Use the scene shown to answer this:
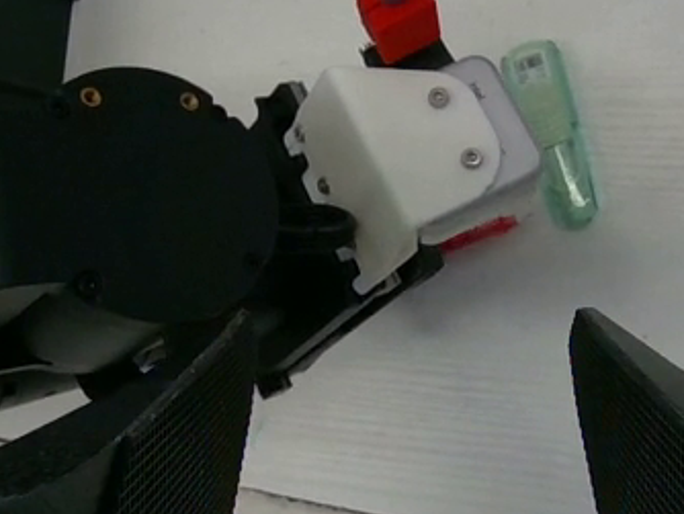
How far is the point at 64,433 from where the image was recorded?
94 millimetres

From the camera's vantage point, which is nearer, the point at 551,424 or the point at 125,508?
the point at 125,508

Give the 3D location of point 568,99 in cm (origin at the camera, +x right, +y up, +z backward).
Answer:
(9.9, 6.9, -34.4)

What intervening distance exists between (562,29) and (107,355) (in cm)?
26.6

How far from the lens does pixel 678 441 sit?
0.281ft

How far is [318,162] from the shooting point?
0.232 metres

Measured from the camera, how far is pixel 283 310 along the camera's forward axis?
262 mm

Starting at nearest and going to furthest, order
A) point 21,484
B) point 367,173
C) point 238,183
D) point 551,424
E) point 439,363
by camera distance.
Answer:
point 21,484
point 238,183
point 367,173
point 551,424
point 439,363

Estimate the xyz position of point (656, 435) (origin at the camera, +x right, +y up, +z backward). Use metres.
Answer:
(0.038, -0.021, -0.094)

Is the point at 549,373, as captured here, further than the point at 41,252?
Yes

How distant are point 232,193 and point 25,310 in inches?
1.83

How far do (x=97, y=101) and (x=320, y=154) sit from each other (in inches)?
3.18

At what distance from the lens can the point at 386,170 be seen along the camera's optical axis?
210mm

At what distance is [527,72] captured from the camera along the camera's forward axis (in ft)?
1.149

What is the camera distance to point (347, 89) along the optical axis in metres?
0.214

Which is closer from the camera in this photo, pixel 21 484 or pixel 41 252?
pixel 21 484

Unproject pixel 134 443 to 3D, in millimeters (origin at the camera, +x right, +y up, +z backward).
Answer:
(-22, -20, -90)

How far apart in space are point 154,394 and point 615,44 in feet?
0.995

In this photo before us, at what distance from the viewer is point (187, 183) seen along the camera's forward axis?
168 mm

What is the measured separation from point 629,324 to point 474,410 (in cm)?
8.1

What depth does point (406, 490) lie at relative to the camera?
38.2 centimetres

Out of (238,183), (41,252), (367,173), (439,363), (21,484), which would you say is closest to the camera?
(21,484)

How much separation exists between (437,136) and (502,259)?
164mm
